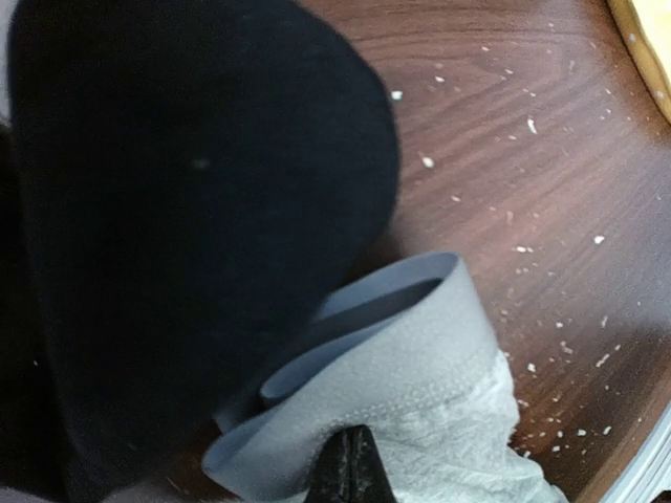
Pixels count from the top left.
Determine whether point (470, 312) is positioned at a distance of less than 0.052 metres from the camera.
no
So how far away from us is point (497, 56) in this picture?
about 12.7 centimetres
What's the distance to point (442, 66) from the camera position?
about 11.7 centimetres
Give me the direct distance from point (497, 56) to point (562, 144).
about 5.1 centimetres
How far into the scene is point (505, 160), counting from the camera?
about 12.6 centimetres
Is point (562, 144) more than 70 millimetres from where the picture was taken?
yes
